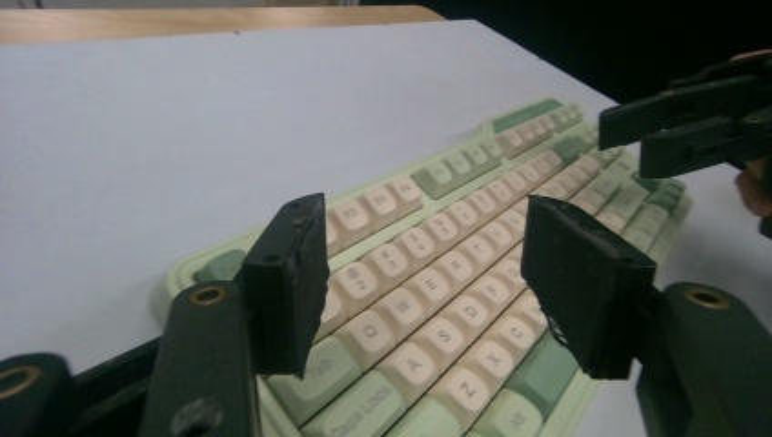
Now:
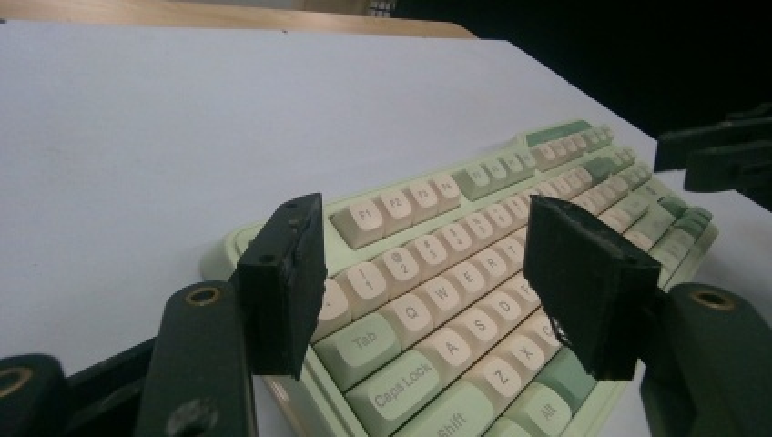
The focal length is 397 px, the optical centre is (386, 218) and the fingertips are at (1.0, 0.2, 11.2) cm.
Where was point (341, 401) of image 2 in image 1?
out of view
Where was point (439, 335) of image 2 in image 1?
[401, 352]
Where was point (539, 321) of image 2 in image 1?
[508, 323]
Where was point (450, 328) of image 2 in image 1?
[413, 342]
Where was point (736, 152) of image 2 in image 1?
[689, 132]
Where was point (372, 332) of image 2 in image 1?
[327, 359]
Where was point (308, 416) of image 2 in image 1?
out of view
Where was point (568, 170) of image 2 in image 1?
[537, 154]
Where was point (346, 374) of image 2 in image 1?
[301, 408]
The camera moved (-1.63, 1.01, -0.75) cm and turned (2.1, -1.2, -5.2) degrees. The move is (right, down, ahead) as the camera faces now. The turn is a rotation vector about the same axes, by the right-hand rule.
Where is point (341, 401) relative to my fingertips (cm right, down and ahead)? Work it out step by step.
Same point in image 1: out of view, so can't triangulate
Estimated depth ~ 12.4 cm
Right of the camera = (x - centre x) * depth / focal length = (341 - 386) * 12.4 / 397 = -1.4 cm
Down from the camera = (y - centre y) * depth / focal length = (401 - 218) * 12.4 / 397 = 5.7 cm
From the fingertips = (right, down, depth) - fingertips = (-1.4, 5.7, 12.4) - (1.0, 0.2, 11.2) = (-2.4, 5.5, 1.2) cm
Would closing now pinch that exact spot? no
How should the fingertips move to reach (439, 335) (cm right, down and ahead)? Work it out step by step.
Same point in image 1: (401, 352)
Lens distortion: small
Corrected for the turn = (401, 352) rotated by (-2.1, 1.2, 5.2) degrees = (397, 370)
Disparity in x = 397 - 439 = -42 px
Pixels from centre = 397 - 386 = 11 px
Depth = (focal length * move right - pixels from centre * move ahead) / disparity = (397 * (-1.63) - 11 * (-0.75)) / (-42) = (-647.11 - (-8.25)) / (-42) = -638.86 / (-42) = 15.2 cm
Right of the camera = (x - centre x) * depth / focal length = (439 - 386) * 15.2 / 397 = 2.0 cm
Down from the camera = (y - centre y) * depth / focal length = (335 - 218) * 15.2 / 397 = 4.5 cm
From the fingertips = (right, down, depth) - fingertips = (2.0, 4.5, 15.2) - (1.0, 0.2, 11.2) = (1.0, 4.3, 4.0) cm
Would closing now pinch that exact spot? no
